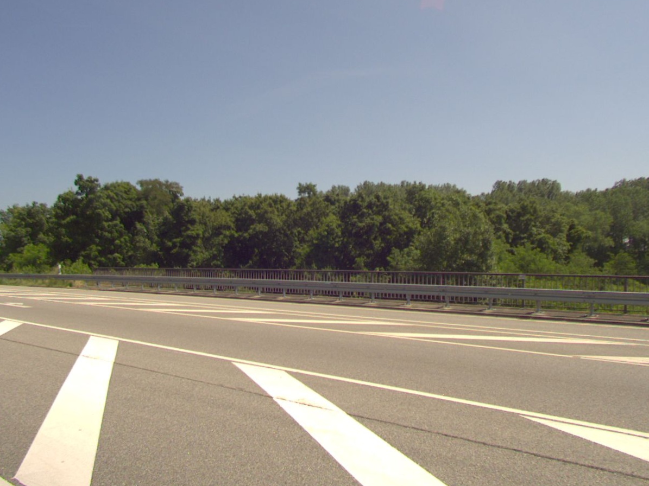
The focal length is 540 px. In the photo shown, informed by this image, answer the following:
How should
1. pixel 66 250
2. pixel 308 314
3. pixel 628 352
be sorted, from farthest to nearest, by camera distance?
pixel 66 250
pixel 308 314
pixel 628 352

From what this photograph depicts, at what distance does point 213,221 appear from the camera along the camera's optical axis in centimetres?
5806

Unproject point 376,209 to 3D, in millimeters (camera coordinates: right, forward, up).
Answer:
(4315, 45617, 2710)

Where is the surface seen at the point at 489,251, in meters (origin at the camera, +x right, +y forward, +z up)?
(11.94, 39.82, -0.61)

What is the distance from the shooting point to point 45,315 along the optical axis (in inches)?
551

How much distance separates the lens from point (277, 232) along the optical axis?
5289 centimetres

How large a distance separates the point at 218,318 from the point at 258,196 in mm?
46052

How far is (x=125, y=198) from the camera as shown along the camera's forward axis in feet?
202

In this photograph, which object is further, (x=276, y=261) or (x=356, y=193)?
(x=276, y=261)

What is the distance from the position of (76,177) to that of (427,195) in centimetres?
3157

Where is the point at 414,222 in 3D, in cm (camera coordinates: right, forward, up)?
(776, 4725, 170)

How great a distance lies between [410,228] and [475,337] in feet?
117

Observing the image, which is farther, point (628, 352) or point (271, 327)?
point (271, 327)

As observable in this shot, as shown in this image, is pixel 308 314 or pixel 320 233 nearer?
pixel 308 314

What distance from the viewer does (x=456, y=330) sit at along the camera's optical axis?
11.7m

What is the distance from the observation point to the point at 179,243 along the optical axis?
3785 cm

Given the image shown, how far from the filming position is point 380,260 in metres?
47.0

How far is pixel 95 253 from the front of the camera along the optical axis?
4462cm

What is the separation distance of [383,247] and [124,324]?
116 feet

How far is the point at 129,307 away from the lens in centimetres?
1707

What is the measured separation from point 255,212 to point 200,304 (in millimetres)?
37851

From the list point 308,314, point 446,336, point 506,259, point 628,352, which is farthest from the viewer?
point 506,259

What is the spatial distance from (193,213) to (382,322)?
92.1 ft
